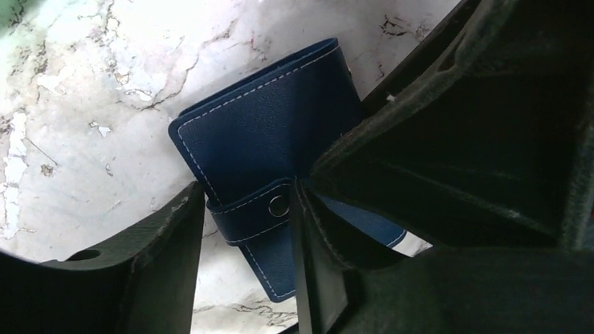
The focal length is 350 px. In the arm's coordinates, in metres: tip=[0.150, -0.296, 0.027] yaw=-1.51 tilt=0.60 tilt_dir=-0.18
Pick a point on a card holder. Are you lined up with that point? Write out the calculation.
Card holder: pixel (251, 136)
Going straight down, the gripper lands at: (248, 189)
Gap right in the picture: about 0.000 m
Gap up in the picture: about 0.024 m
Picture right, in the arm's axes = (cos(yaw), sin(yaw)) = (cos(-1.51), sin(-1.51)) = (0.061, -0.998)
Picture up, in the arm's axes = (-sin(yaw), cos(yaw)) = (0.998, 0.061)
Move = gap right * picture right + gap up * picture up = 0.000 * (0.061, -0.998) + 0.024 * (0.998, 0.061) = (0.024, 0.001) m
Goal = tip + move = (0.150, -0.296) + (0.024, 0.001) = (0.174, -0.295) m
Distance to move = sqrt(0.024^2 + 0.001^2) = 0.024 m
Lined up (within 0.02 m)? 0.024 >= 0.02, so no
